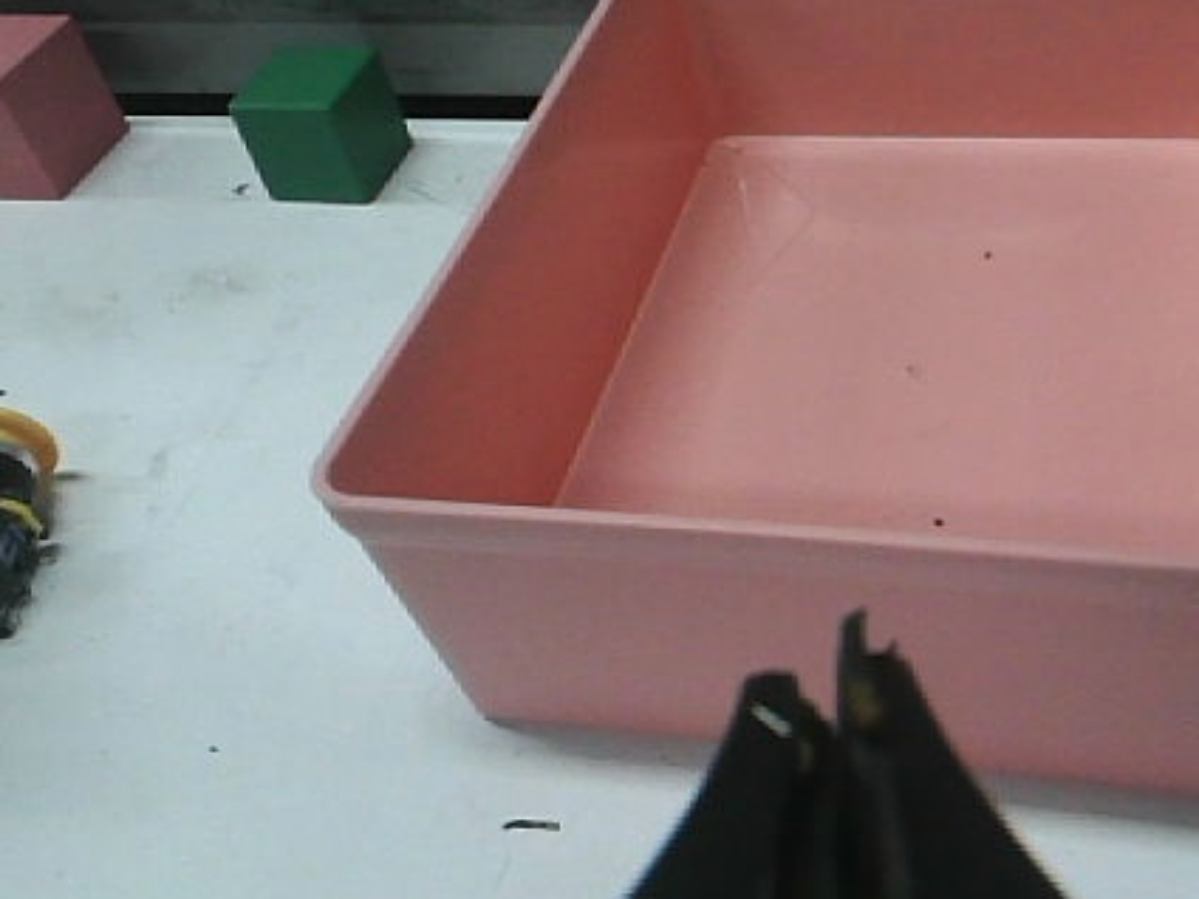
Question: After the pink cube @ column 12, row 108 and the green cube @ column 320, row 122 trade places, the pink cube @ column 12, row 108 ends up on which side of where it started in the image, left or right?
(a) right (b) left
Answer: a

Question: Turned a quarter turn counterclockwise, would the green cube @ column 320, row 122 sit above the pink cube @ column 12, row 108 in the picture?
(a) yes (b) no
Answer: a

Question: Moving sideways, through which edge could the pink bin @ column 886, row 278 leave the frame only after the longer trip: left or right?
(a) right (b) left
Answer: b

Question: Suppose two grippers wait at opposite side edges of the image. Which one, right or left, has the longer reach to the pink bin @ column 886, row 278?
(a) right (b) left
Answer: b

